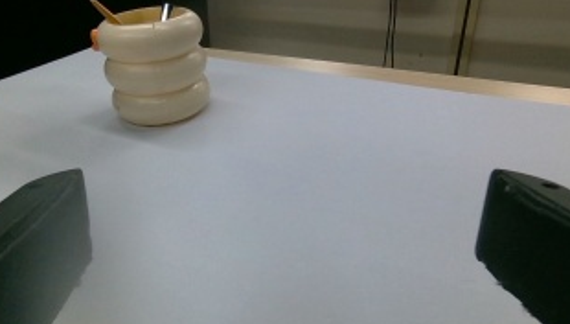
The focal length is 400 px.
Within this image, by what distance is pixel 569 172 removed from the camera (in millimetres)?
299

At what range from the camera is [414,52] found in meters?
1.493

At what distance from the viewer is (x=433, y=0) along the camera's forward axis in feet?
4.553

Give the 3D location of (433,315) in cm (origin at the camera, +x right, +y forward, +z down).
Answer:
(7.0, 20.0, 7.4)

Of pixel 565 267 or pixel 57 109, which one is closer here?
pixel 565 267

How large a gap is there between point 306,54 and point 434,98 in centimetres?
130.2

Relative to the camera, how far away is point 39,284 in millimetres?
67

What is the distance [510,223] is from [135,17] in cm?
40.9

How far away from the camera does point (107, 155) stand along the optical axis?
1.125ft

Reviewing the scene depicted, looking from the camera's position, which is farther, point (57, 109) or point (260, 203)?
point (57, 109)

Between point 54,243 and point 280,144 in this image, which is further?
point 280,144

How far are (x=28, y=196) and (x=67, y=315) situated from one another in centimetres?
16.2

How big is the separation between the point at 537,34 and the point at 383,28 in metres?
0.474

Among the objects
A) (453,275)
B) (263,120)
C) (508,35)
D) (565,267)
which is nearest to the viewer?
(565,267)

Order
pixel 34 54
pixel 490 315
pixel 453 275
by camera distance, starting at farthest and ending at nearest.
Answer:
pixel 34 54, pixel 453 275, pixel 490 315

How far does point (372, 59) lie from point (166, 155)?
1.355 m

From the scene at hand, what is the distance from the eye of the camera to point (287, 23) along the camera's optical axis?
1629mm

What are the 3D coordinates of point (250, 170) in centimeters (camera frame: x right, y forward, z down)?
(-2.8, 31.5, 0.6)

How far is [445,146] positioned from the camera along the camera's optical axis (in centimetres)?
33.5

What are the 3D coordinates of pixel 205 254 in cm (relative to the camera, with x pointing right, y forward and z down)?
(-4.9, 23.8, 5.6)

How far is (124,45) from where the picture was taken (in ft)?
1.113

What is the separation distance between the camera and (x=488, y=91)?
1.556 ft

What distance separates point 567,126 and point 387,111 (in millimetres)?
144
